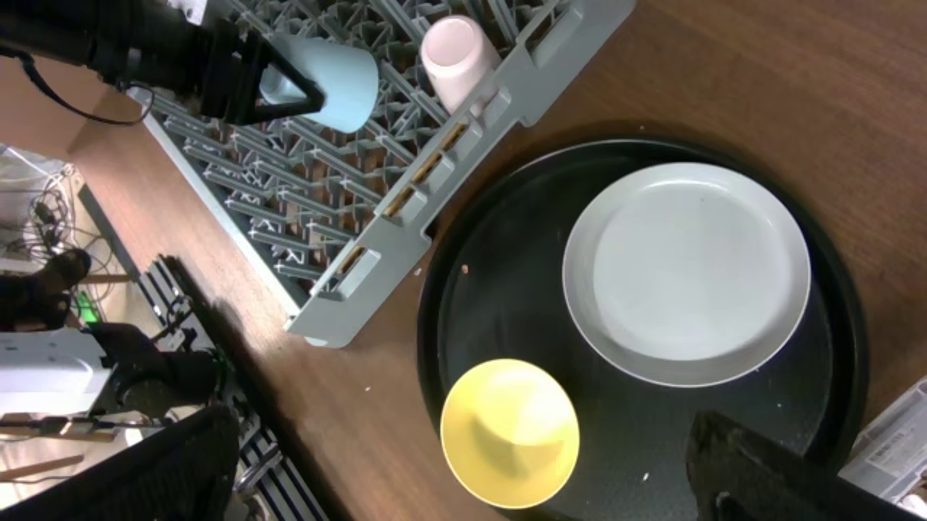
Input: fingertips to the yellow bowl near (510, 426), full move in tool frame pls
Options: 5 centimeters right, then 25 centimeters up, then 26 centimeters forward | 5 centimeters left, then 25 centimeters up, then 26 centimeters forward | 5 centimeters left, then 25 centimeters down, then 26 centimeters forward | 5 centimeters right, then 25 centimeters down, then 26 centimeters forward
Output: 5 centimeters right, then 25 centimeters down, then 26 centimeters forward
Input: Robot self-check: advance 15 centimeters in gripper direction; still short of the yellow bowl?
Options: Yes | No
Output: Yes
